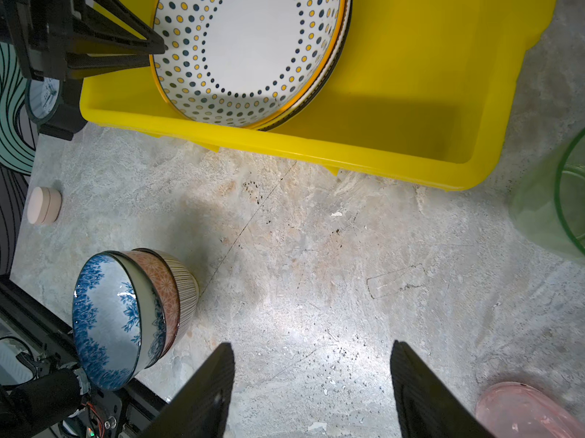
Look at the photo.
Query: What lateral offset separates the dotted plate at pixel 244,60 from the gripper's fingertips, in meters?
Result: It's 0.066 meters to the left.
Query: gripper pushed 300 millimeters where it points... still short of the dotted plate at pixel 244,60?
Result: no
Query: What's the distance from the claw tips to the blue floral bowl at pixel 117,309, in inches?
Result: roughly 11.4 inches
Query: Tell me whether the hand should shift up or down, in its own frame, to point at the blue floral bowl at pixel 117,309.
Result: Move the gripper down.
